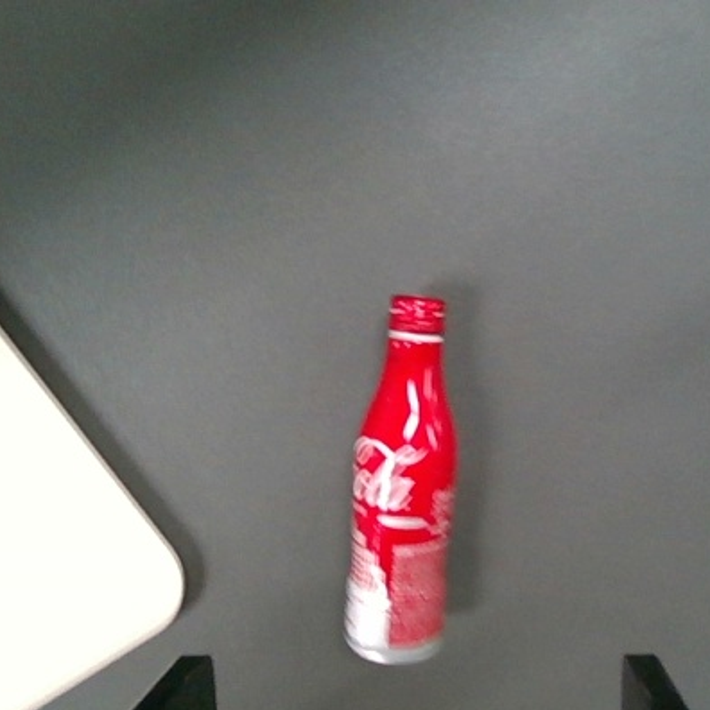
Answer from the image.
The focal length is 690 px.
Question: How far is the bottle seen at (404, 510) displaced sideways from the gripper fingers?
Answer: My estimate is 1.5cm to the left.

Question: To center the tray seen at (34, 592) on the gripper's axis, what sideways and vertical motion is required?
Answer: It's 22.8cm to the left and 6.7cm down.

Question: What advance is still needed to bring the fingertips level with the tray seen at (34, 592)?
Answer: Close to 22.3cm.

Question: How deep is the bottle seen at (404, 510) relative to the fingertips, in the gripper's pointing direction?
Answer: 17.5cm forward.

